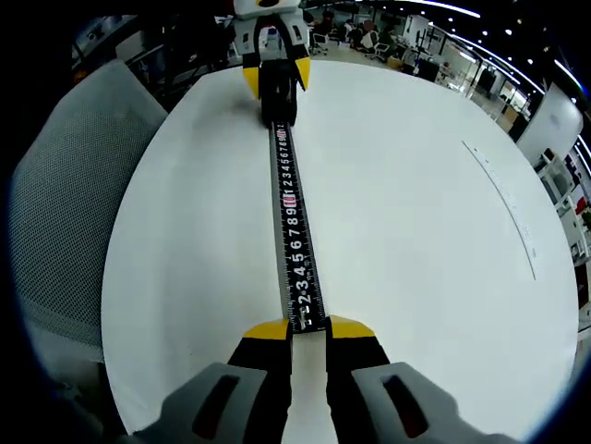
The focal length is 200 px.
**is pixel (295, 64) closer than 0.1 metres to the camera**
Nope

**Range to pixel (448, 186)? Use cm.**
20.2 centimetres, roughly.

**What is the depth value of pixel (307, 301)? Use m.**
Roughly 0.121 metres.

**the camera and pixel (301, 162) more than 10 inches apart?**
Nope

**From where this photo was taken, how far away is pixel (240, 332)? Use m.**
Its depth is about 0.123 metres.

